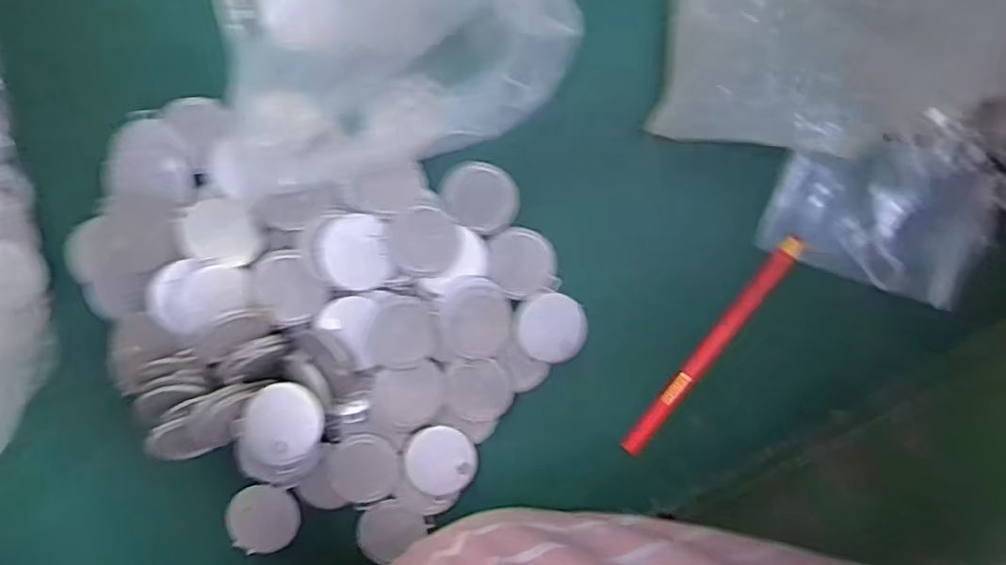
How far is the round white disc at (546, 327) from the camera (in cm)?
37.1
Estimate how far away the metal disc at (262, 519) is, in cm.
37.5
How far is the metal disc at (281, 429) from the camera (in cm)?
34.7
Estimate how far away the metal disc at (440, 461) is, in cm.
37.4
